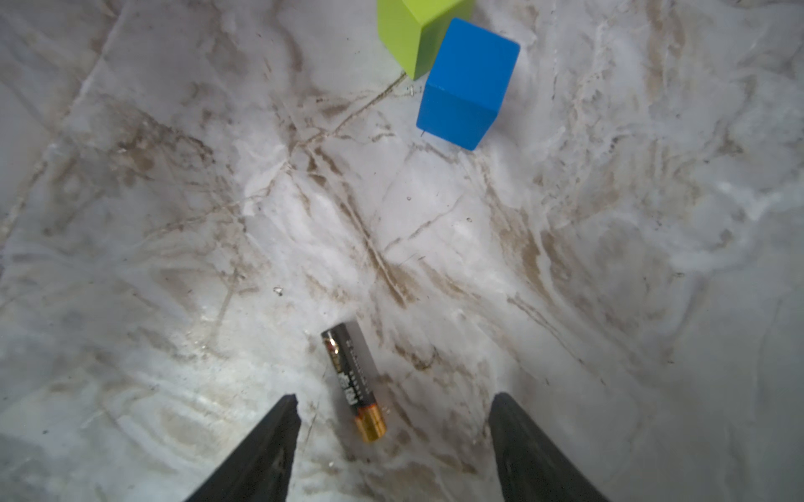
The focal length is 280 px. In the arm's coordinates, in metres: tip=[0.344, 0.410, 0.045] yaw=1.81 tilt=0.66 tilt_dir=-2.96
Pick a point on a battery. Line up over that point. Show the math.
Battery: at (353, 382)
Where the gripper would land: (389, 388)
Gap right in the picture ≈ -0.014 m
Gap up in the picture ≈ 0.005 m
Picture right, in the arm's axes = (cos(yaw), sin(yaw)) = (cos(1.81), sin(1.81)) = (-0.237, 0.972)
Picture up, in the arm's axes = (-sin(yaw), cos(yaw)) = (-0.972, -0.237)
Move = gap right × picture right + gap up × picture up = -0.014 × (-0.237, 0.972) + 0.005 × (-0.972, -0.237) = (-0.002, -0.015) m
New position = tip + move = (0.344, 0.410) + (-0.002, -0.015) = (0.342, 0.395) m
Length of the move = √((-0.002)² + (-0.015)²) = 0.015 m
Already lined up (within 0.02 m)? 0.015 < 0.02, so yes
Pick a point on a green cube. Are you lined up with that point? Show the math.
Green cube: at (408, 30)
Where the gripper would land: (389, 388)
Gap right in the picture ≈ 0.008 m
Gap up in the picture ≈ 0.138 m
Picture right, in the arm's axes = (cos(yaw), sin(yaw)) = (cos(1.81), sin(1.81)) = (-0.237, 0.972)
Picture up, in the arm's axes = (-sin(yaw), cos(yaw)) = (-0.972, -0.237)
Move = gap right × picture right + gap up × picture up = 0.008 × (-0.237, 0.972) + 0.138 × (-0.972, -0.237) = (-0.136, -0.025) m
New position = tip + move = (0.344, 0.410) + (-0.136, -0.025) = (0.208, 0.385) m
Length of the move = √((-0.136)² + (-0.025)²) = 0.138 m
Lined up (within 0.02 m)? 0.138 ≥ 0.02, so no
